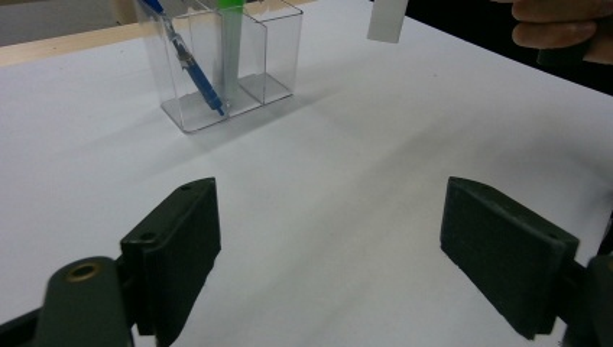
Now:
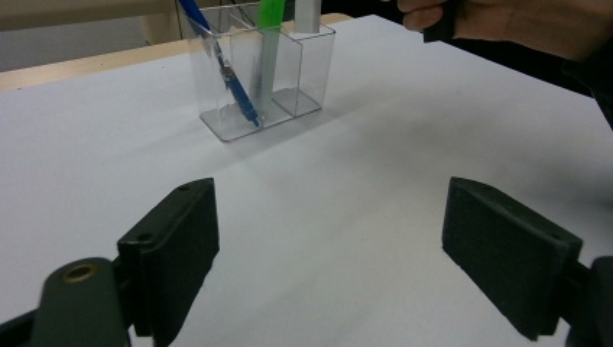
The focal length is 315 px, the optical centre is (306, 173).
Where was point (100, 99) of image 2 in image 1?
[50, 87]
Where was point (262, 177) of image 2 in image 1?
[228, 170]
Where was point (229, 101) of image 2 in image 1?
[188, 90]
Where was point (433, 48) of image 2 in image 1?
[410, 29]
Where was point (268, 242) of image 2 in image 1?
[232, 240]
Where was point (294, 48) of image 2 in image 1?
[258, 30]
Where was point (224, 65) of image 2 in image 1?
[183, 50]
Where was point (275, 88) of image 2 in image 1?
[241, 74]
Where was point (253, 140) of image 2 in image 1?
[218, 131]
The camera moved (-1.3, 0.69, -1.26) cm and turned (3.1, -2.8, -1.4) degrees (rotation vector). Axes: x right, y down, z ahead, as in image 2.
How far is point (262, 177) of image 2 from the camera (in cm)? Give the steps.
Match in image 1: (228, 170)
Lens distortion: small
With the camera's turn undone = (228, 170) rotated by (-3.1, 2.8, 1.4) degrees = (244, 185)
Disparity in x = 244 - 262 = -18 px
Pixels from centre = 244 - 306 = -62 px
Depth = (focal length * move right - pixels from centre * move ahead) / disparity = (315 * (-1.3) - (-62) * (-1.26)) / (-18) = (-409.5 - 78.12) / (-18) = -487.62 / (-18) = 27.1 cm
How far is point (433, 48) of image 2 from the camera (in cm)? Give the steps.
Match in image 1: (410, 29)
Lens distortion: small
With the camera's turn undone = (410, 29) rotated by (-3.1, 2.8, 1.4) degrees = (428, 50)
Disparity in x = 428 - 433 = -5 px, too small to triangulate
Depth: about 54.5 cm
